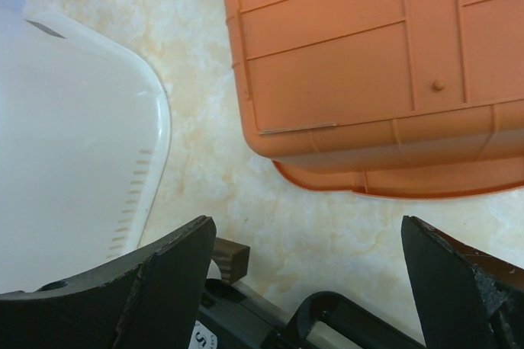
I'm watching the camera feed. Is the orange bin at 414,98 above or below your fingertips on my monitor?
above
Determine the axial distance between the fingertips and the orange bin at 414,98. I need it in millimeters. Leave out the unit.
52
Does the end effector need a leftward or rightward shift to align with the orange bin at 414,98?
right
